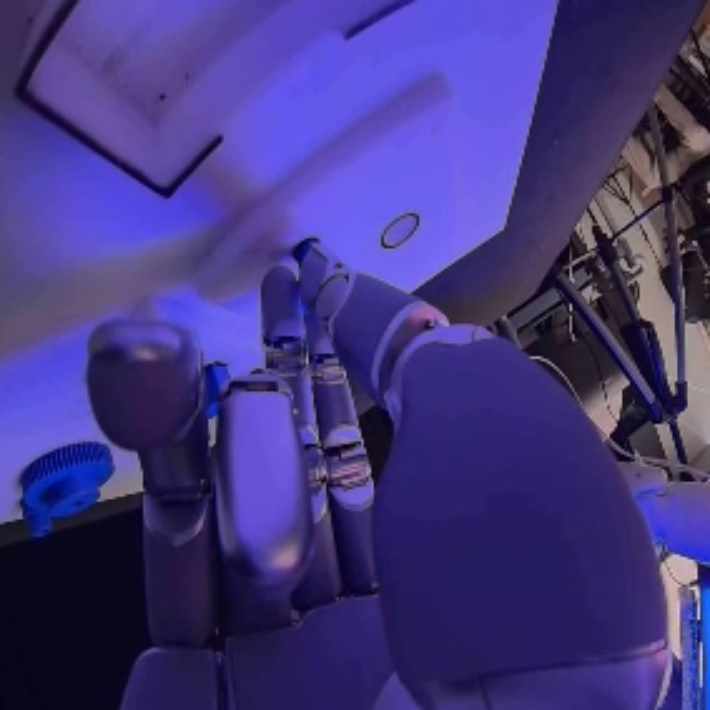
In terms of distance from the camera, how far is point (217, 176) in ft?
0.307

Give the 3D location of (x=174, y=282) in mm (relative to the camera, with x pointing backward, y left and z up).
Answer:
(-118, 68, 23)

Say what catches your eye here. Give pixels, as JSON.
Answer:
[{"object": "gear", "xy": [63, 482]}]

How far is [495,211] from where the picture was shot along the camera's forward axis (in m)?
0.216

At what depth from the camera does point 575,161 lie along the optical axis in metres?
0.209

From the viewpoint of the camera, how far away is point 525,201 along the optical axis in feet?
0.758

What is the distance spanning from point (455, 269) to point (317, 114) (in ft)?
0.683

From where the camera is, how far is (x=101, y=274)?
0.095 m

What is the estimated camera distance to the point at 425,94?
10.4cm

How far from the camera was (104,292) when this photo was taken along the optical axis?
0.101 meters

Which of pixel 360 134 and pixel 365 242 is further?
pixel 365 242

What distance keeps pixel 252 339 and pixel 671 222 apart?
2.392ft

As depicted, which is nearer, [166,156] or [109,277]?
[166,156]

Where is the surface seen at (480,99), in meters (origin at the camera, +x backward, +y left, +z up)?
(-0.117, -0.048, 0.084)

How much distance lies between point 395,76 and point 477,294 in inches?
12.68

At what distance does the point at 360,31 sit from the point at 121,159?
0.053 metres

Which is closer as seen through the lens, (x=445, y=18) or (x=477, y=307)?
(x=445, y=18)

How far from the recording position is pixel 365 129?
0.347ft
